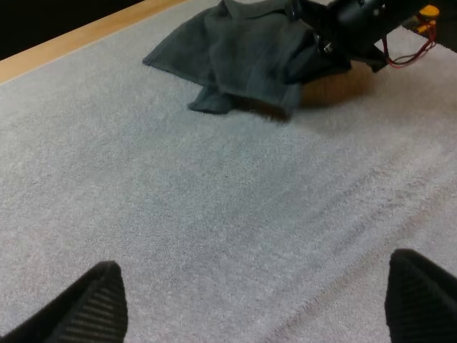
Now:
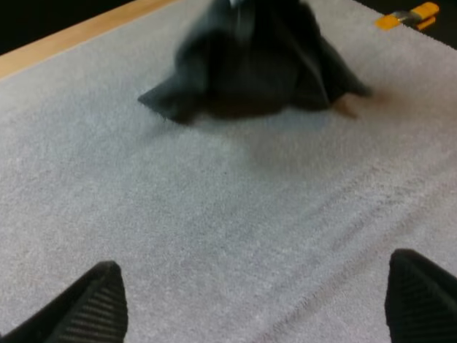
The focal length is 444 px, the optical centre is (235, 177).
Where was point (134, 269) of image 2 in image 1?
[136, 273]
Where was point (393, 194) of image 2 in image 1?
[394, 197]
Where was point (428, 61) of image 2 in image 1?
[429, 64]
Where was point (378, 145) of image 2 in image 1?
[379, 149]
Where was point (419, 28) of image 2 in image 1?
[419, 31]
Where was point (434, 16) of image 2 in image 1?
[434, 19]
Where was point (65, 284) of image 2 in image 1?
[66, 287]
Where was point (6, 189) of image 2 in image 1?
[7, 193]
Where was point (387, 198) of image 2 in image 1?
[388, 201]
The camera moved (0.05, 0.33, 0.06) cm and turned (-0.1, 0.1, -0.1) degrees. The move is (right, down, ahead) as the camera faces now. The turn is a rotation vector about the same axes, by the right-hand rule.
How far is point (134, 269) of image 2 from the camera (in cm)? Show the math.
In image 1: (136, 273)
Lens distortion: small
Corrected for the turn = (136, 273) rotated by (0.1, -0.1, 0.1) degrees = (135, 272)
Disparity in y = 272 − 269 = 3 px, too small to triangulate
Estimated depth ≈ 41.9 cm
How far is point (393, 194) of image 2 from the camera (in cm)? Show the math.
In image 1: (394, 197)
Lens distortion: small
Corrected for the turn = (394, 197) rotated by (0.1, -0.1, 0.1) degrees = (393, 196)
Disparity in y = 196 − 194 = 2 px, too small to triangulate
Estimated depth ≈ 47.8 cm
